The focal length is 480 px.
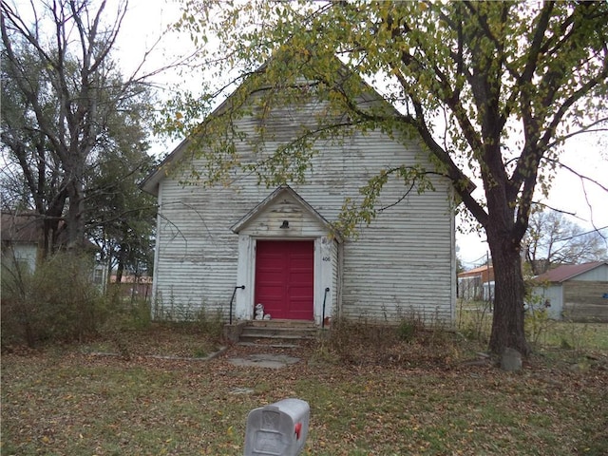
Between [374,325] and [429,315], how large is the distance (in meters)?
1.85

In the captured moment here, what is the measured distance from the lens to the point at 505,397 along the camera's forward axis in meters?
6.90

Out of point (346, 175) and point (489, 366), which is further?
point (346, 175)

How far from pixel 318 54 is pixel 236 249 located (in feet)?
24.2

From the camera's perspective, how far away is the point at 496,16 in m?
7.08

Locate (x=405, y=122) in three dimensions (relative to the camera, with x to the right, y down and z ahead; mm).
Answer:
(2028, -2124, 9562)

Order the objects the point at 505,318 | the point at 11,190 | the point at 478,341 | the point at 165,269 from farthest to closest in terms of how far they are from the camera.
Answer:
the point at 11,190
the point at 165,269
the point at 478,341
the point at 505,318

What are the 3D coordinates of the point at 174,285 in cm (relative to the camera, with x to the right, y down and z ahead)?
(-386, 171, 1420)

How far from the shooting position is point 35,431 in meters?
5.24

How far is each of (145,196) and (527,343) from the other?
773 inches

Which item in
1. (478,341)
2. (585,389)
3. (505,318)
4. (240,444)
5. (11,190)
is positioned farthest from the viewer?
(11,190)

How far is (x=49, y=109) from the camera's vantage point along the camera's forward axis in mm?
19016

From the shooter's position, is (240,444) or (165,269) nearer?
(240,444)

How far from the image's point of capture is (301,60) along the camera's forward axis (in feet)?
26.4

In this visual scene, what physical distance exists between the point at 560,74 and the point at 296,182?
7.22m

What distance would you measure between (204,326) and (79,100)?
10.0 metres

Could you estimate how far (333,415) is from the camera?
19.6ft

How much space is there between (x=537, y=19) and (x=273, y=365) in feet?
24.7

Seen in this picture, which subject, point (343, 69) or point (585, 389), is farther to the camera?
point (343, 69)

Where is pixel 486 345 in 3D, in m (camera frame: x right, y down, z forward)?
(4.39, 2.81, 11.44)

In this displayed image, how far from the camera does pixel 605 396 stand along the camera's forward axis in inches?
279

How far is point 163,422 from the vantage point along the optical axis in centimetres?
564

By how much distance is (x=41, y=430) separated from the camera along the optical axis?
17.3ft
